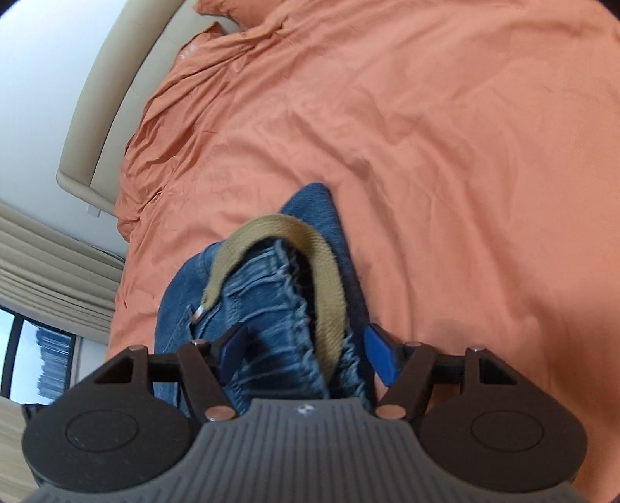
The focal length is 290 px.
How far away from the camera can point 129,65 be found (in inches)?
30.94

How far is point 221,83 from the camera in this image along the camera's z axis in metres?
0.629

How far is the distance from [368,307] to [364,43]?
0.905ft

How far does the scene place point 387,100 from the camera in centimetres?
18.7

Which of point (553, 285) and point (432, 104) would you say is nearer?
point (553, 285)

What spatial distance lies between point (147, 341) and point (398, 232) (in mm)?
488

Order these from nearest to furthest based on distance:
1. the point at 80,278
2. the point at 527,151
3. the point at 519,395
the point at 519,395, the point at 527,151, the point at 80,278

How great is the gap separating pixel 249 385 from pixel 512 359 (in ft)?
0.374

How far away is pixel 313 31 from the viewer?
350mm

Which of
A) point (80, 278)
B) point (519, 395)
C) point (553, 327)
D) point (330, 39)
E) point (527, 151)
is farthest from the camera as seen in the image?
point (80, 278)

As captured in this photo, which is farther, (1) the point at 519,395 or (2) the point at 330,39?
(2) the point at 330,39

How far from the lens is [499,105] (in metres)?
0.120

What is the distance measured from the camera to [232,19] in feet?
2.276

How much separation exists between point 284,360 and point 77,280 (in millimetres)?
1856

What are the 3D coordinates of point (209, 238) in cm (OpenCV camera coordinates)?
(-13.1, -3.0, 34.9)

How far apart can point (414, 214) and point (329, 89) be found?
18.9 centimetres

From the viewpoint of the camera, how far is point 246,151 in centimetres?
36.1

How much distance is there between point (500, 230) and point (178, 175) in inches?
26.36

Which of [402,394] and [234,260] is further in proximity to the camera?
[234,260]

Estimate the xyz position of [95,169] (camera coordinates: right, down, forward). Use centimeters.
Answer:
(-109.1, -46.5, 109.5)

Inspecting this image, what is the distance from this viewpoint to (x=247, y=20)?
0.645 metres

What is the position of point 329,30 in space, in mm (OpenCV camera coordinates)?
(23, -321, 305)

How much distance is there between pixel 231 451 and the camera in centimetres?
4.3
